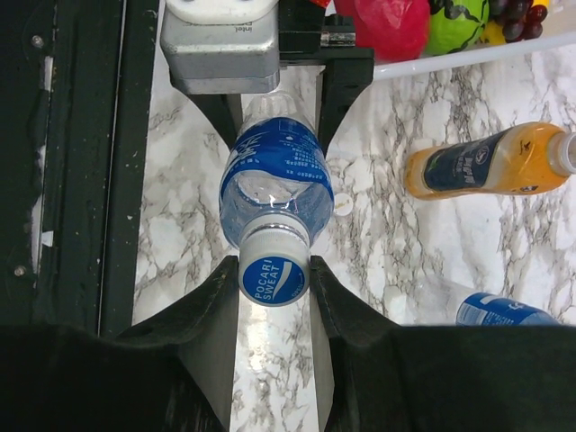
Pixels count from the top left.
Where is the blue-labelled bottle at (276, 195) located with respect to the camera? Answer as x, y, z in inches, with axes x right, y down, z forward.
Answer: (-0.2, -0.4, 6.5)
